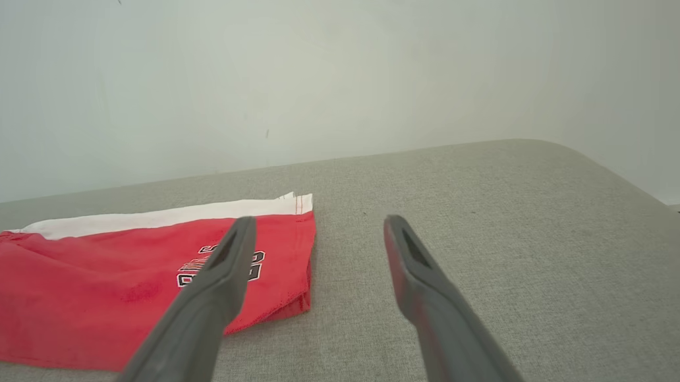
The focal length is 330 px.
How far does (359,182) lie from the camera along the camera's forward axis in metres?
0.372

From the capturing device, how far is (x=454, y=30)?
50.6 cm

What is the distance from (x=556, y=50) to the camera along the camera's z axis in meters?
0.525

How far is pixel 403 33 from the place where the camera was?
506mm

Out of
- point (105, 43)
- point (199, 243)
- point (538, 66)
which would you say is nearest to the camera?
point (199, 243)

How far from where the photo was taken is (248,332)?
0.700 ft

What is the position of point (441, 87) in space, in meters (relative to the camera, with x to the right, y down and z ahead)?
(0.170, -0.174, 0.549)

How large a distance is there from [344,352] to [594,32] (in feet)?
2.048

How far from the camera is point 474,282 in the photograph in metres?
0.234

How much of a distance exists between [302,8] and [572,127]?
51.6cm

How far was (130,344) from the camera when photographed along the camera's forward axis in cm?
18.9

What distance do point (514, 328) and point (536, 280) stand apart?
49 mm

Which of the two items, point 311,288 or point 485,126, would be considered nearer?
point 311,288

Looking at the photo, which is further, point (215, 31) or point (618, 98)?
point (618, 98)

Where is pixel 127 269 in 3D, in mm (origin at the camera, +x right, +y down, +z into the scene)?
(-161, 60, 238)

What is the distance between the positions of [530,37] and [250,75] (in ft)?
1.494

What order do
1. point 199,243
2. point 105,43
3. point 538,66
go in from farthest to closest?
point 538,66 → point 105,43 → point 199,243

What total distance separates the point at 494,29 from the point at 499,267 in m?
0.425

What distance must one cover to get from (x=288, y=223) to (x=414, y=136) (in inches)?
14.60

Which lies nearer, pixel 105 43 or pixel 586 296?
pixel 586 296

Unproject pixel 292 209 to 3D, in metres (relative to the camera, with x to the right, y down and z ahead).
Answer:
(-0.045, 0.018, 0.308)

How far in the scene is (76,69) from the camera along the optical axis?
0.505 metres

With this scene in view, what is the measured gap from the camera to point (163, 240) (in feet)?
0.909
